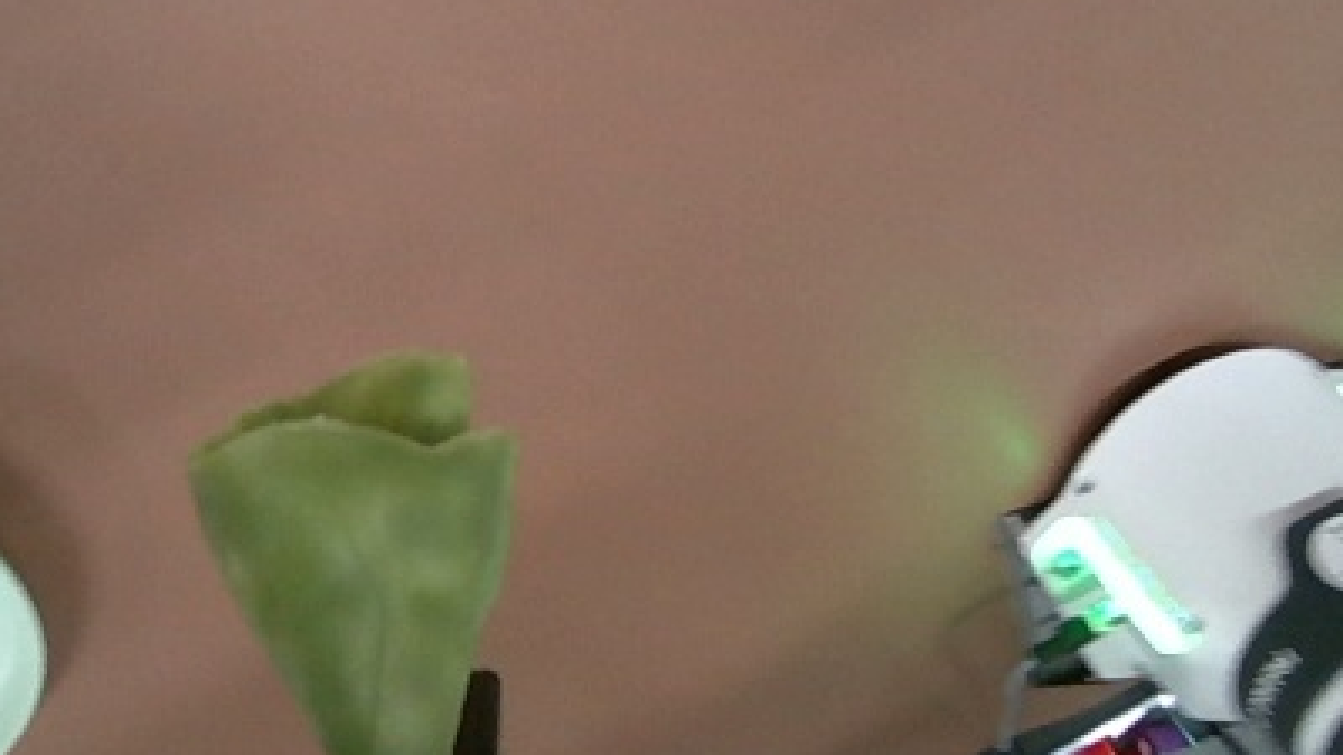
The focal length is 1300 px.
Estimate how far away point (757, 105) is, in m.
0.467
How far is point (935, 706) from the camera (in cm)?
71.3
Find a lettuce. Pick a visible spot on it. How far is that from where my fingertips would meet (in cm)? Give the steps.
Where the fingertips would meet: at (432, 729), depth ≈ 16.4 cm
Lettuce: at (367, 558), depth ≈ 13.1 cm
Ahead = object depth - fingertip depth = 13.1 - 16.4 = -3.3 cm
Right of the fingertips ≈ -0.4 cm
Down from the fingertips ≈ -2.9 cm
Distance = sqrt(ahead^2 + right^2 + down^2) = sqrt((-3.3)^2 + (-0.4)^2 + (-2.9)^2) = 4.4 cm
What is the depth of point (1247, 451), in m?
0.571
